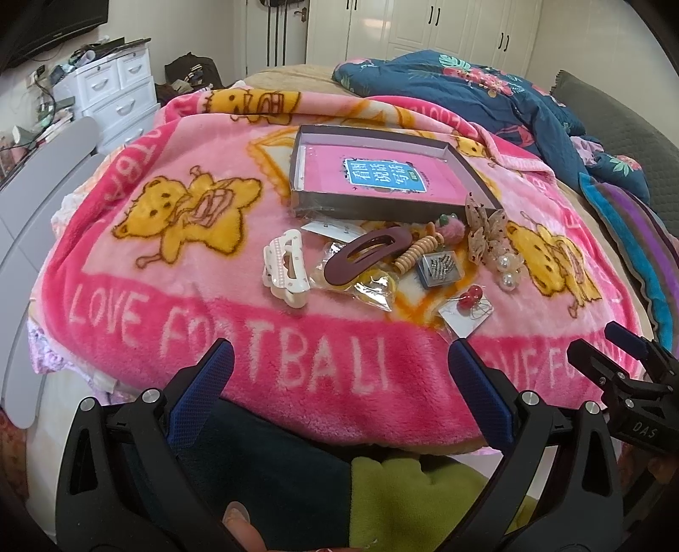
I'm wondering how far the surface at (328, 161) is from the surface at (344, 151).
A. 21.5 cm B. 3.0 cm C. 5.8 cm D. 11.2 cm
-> C. 5.8 cm
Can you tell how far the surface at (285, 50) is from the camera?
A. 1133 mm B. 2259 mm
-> B. 2259 mm
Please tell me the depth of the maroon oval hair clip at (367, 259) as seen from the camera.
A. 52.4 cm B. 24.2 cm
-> B. 24.2 cm
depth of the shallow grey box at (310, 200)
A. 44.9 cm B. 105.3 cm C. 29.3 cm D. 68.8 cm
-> C. 29.3 cm
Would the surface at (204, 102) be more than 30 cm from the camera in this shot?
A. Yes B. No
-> A. Yes
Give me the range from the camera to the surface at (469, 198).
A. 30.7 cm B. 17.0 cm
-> A. 30.7 cm
